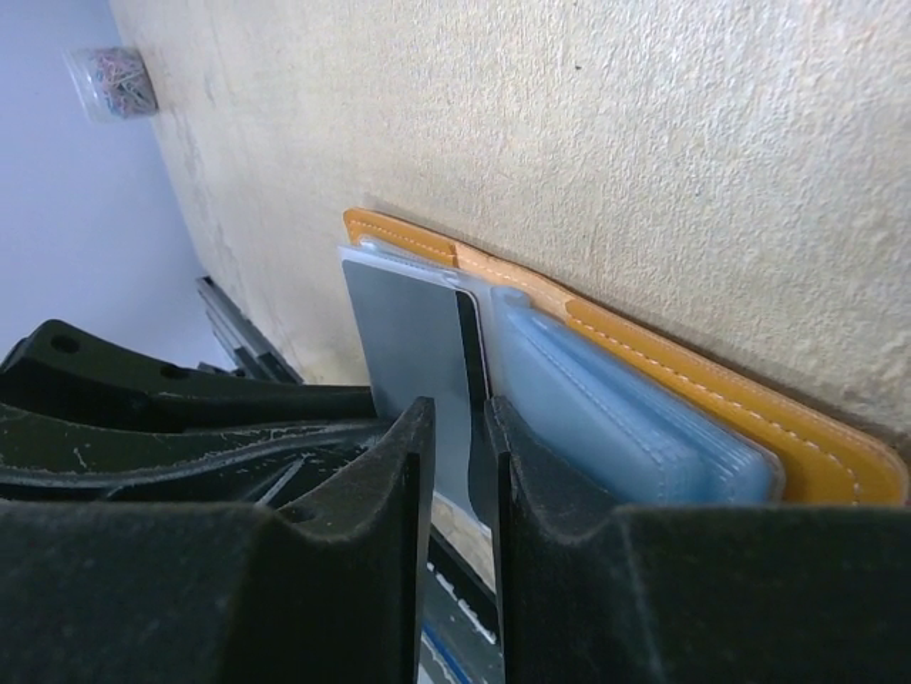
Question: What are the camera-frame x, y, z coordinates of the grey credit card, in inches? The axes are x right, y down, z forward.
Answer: (-0.5, -0.3, 6.1)

